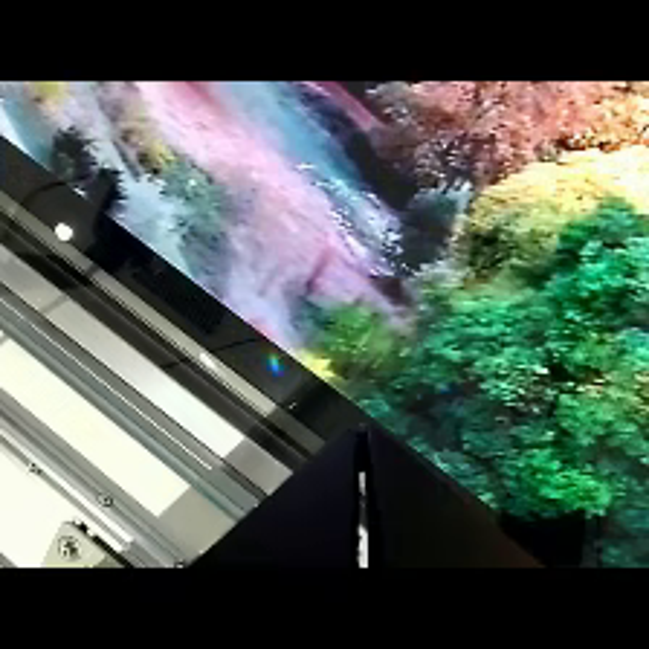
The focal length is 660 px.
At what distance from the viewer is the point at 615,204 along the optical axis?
0.30 meters

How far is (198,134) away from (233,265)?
0.07 metres

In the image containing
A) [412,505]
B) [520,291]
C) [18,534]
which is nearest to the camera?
[412,505]

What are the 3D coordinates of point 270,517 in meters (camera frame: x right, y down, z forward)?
(-0.002, 0.027, 0.113)

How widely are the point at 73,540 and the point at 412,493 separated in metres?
0.40

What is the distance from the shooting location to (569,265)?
31.7 cm

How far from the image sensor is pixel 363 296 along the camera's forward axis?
35.5 cm

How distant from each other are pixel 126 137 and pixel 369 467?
0.29 meters

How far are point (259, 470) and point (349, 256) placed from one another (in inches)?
5.68

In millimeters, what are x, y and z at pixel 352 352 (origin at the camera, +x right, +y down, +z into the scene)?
(39, -5, 366)

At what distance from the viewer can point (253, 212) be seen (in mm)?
362

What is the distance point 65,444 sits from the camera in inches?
17.60

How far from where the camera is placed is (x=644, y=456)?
0.33 metres

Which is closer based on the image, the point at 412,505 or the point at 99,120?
the point at 412,505

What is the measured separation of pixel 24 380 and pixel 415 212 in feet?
0.91

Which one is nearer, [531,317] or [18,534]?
[531,317]

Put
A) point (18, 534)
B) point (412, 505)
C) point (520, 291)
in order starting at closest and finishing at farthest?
point (412, 505), point (520, 291), point (18, 534)

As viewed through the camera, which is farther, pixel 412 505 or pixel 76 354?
pixel 76 354

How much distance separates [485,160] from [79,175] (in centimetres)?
22.7

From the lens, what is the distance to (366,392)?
36.9 centimetres

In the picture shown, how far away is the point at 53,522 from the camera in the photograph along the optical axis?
469 millimetres

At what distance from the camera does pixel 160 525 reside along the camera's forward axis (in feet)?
1.45

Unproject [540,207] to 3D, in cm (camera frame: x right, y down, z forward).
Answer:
(12.2, -7.3, 31.5)
